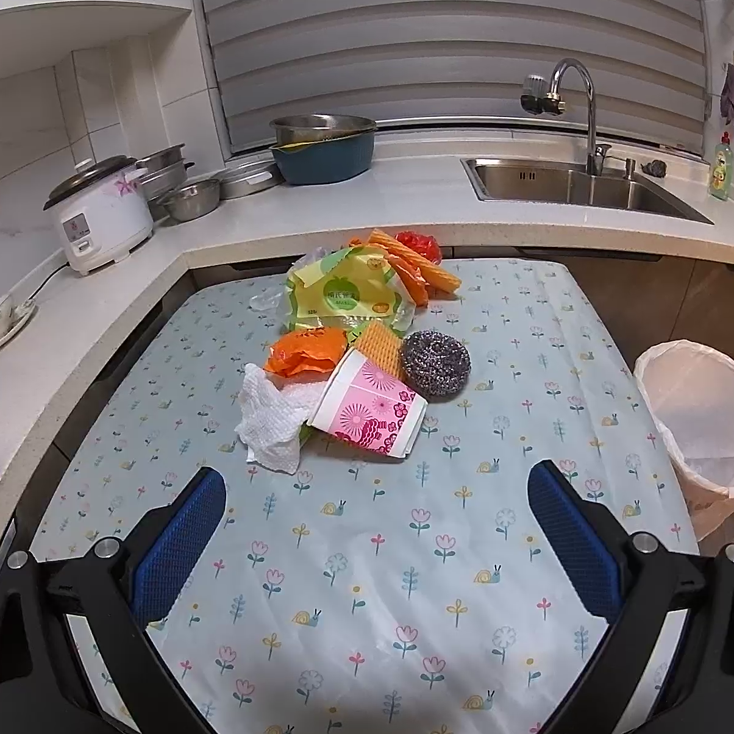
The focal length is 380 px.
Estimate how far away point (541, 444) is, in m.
0.308
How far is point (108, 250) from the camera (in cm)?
64.8
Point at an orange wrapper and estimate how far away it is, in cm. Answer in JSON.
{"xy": [303, 350], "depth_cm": 32.0}
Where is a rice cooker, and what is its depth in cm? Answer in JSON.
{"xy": [99, 210], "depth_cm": 58.8}
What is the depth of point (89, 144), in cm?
74.8
